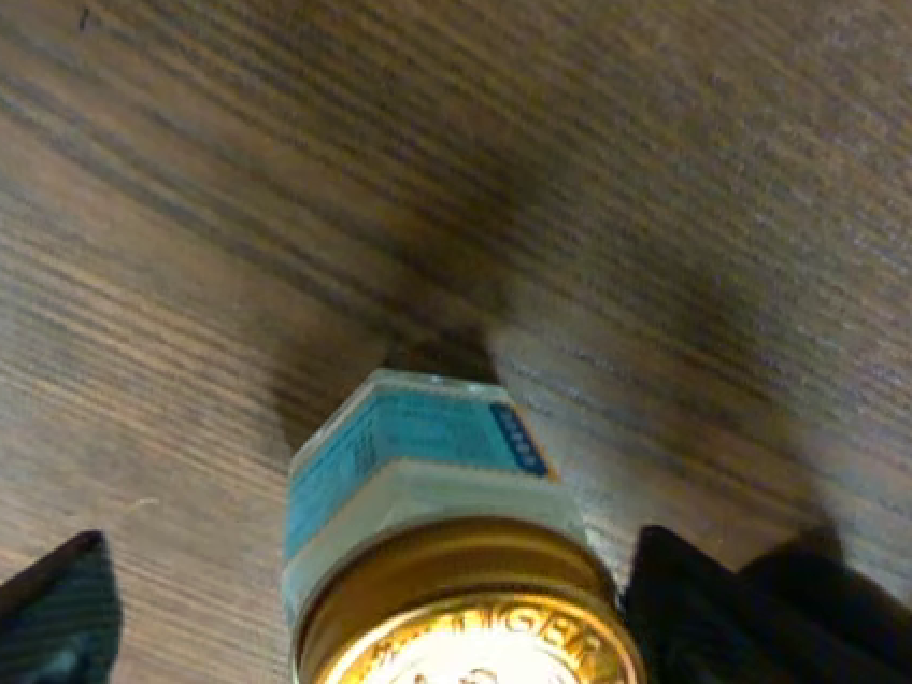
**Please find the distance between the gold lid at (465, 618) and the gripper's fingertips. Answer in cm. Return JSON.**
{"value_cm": 2.8}

